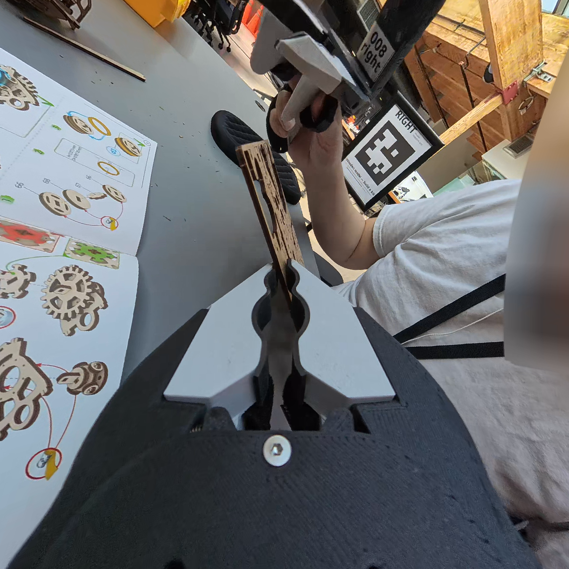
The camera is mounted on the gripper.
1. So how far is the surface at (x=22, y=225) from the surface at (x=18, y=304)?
About 5 cm.
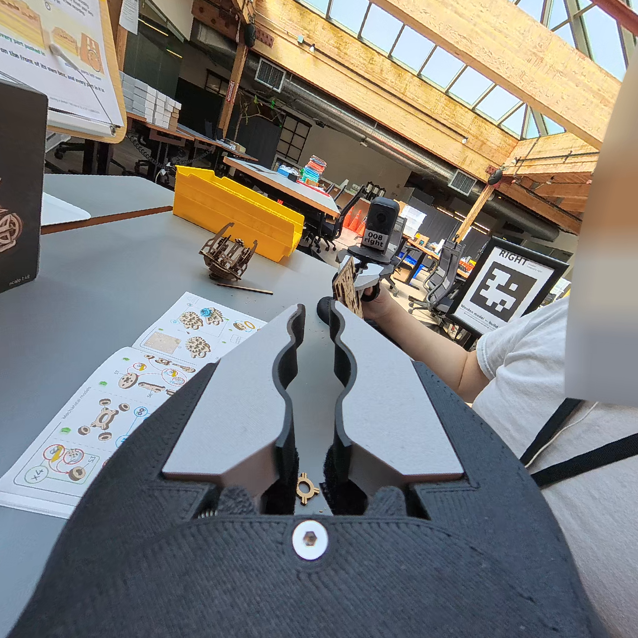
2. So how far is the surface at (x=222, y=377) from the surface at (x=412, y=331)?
About 51 cm.
